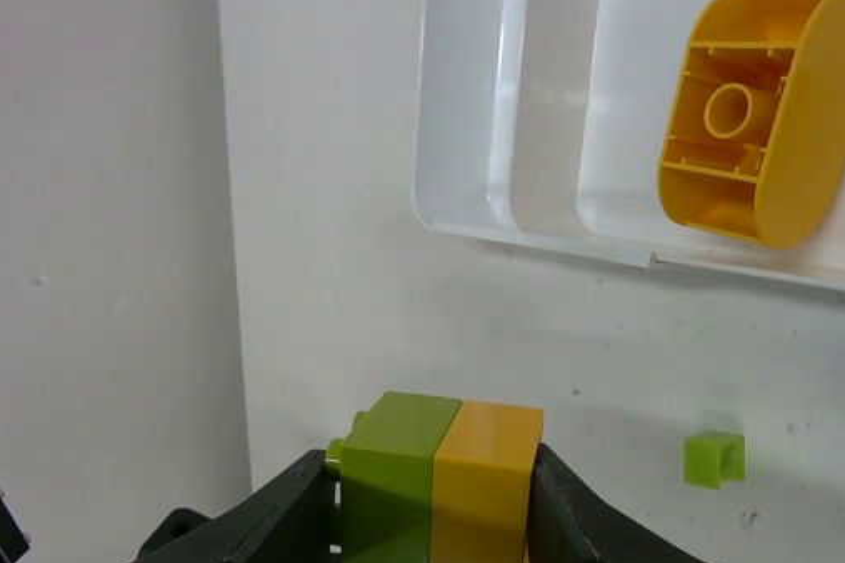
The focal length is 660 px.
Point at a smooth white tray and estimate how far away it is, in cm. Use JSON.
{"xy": [552, 65], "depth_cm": 23.6}
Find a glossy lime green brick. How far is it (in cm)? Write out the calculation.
Position in the image: (389, 448)
Opposite edges: (341, 476), (431, 493)
Size in pixels = √((431 − 341)² + (493 − 476)²) = 92 px
Actual size ≈ 1.8 cm
Depth = focal length × actual size / size in pixels = 660 × 1.8 / 92 = 12.9 cm
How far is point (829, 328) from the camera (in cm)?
19.2
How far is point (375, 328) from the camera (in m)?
0.420
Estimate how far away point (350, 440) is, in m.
0.132
